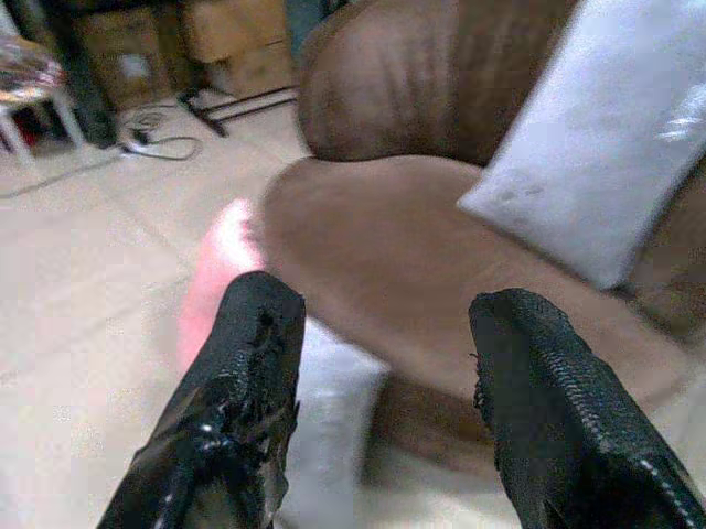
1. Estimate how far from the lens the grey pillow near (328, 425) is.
0.59 m
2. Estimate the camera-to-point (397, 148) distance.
1.00 m
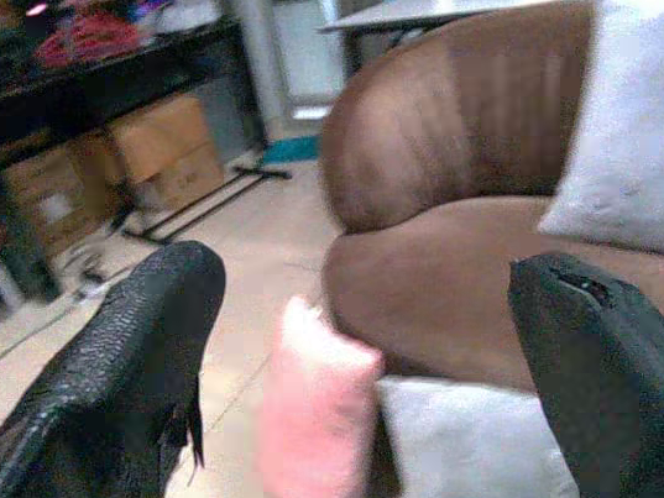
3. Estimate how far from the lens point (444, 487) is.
0.66 m
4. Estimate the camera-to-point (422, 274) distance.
0.86 m
